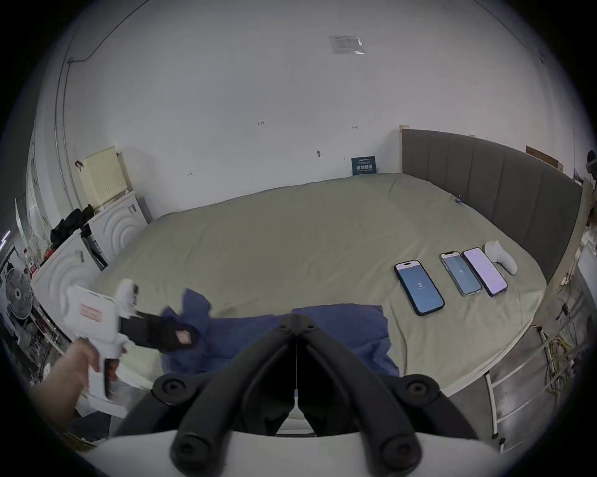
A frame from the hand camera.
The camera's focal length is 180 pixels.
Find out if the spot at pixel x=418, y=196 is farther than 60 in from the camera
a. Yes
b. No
b
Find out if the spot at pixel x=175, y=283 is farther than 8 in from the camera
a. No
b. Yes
b
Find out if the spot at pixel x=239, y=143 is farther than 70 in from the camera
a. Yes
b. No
b
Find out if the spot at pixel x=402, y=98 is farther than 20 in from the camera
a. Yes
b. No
a
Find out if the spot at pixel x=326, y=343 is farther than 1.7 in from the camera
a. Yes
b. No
a
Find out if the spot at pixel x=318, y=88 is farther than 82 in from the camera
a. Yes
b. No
b
